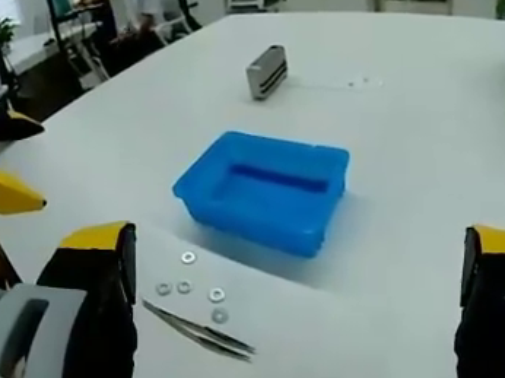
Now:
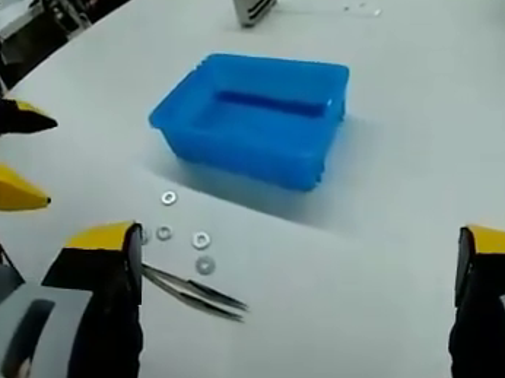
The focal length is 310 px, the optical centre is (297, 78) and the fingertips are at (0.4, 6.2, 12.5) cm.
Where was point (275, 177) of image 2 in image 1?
[281, 244]
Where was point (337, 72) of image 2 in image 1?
[339, 155]
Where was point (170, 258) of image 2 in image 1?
[189, 308]
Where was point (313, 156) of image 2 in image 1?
[315, 229]
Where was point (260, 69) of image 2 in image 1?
[271, 148]
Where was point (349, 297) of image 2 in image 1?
[343, 344]
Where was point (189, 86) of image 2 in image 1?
[207, 161]
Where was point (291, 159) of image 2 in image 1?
[295, 231]
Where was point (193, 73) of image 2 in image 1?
[211, 149]
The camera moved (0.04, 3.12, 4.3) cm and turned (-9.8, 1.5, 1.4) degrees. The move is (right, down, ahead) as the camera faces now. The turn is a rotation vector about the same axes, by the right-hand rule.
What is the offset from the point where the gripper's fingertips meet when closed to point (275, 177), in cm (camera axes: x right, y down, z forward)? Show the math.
Match in image 1: (281, 244)
Lens distortion: too large to triangulate
Depth ≈ 24.7 cm
Right of the camera ≈ -1.8 cm
Down from the camera ≈ 8.2 cm
Offset = (right, down, depth) - fingertips = (-1.8, 8.2, 24.7) - (0.4, 6.2, 12.5) = (-2.2, 2.0, 12.2) cm
Between the fingers? no
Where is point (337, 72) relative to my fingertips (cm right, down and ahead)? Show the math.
Match in image 1: (339, 155)
Lens distortion: too large to triangulate
Depth ≈ 29.7 cm
Right of the camera = (x - centre x) · depth / focal length = (337 - 297) · 29.7 / 310 = 3.8 cm
Down from the camera = (y - centre y) · depth / focal length = (72 - 78) · 29.7 / 310 = -0.6 cm
Offset = (right, down, depth) - fingertips = (3.8, -0.6, 29.7) - (0.4, 6.2, 12.5) = (3.4, -6.8, 17.2) cm
Between the fingers? no
